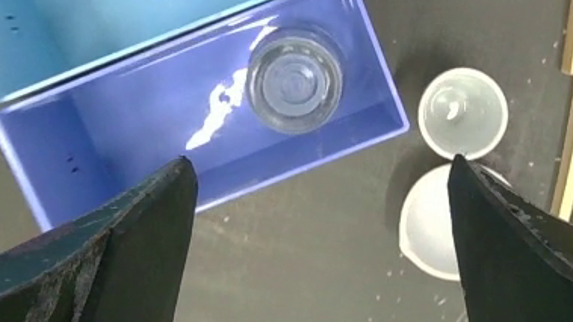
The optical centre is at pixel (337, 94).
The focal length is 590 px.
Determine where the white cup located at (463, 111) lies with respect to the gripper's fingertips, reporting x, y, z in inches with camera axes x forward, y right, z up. (6.7, 2.8, 0.4)
